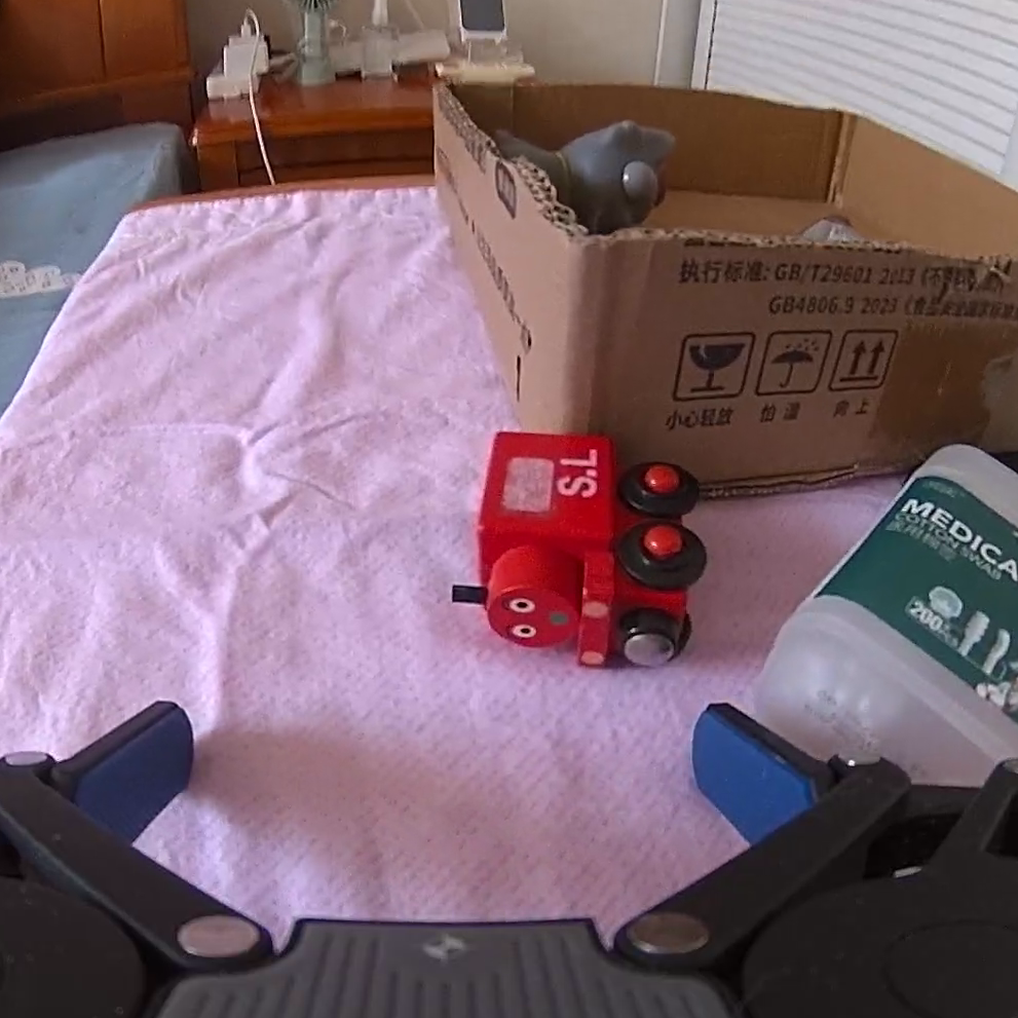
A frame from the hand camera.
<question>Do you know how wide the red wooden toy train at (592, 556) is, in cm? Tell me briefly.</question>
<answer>Roughly 4.7 centimeters.</answer>
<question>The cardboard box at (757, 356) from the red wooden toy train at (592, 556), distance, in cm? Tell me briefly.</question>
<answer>approx 7.0 centimeters</answer>
